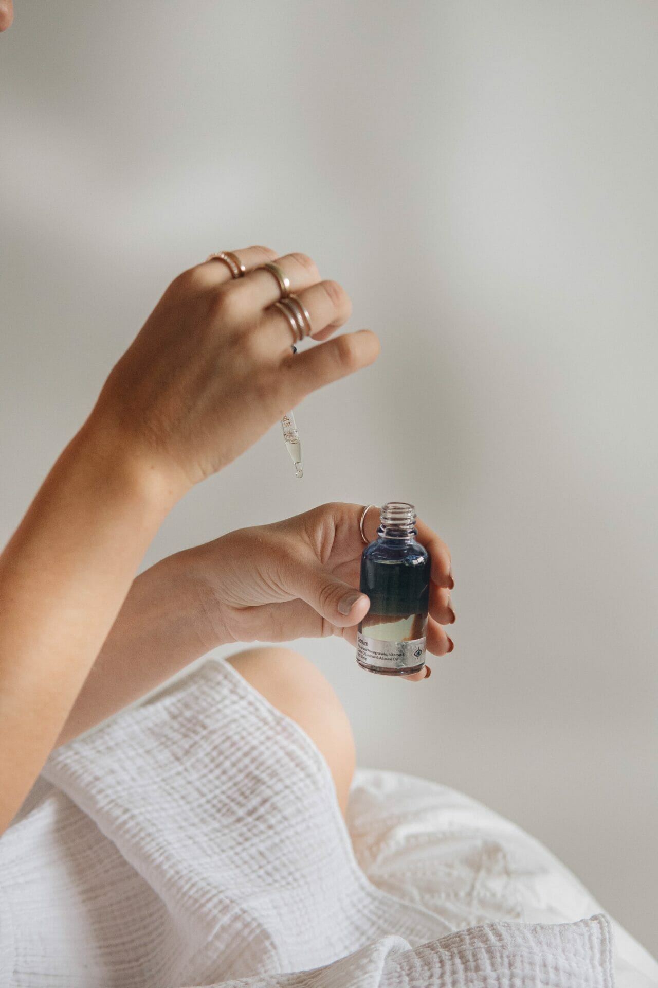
the glass dropper - width: 7 mm
width of the glass serum bottle seen at (394, 596): 31 mm
the glass serum bottle seen at (394, 596) span: 82 mm
straight-line distance the glass dropper seen at (293, 438) to the glass serum bottle seen at (394, 596): 88 mm
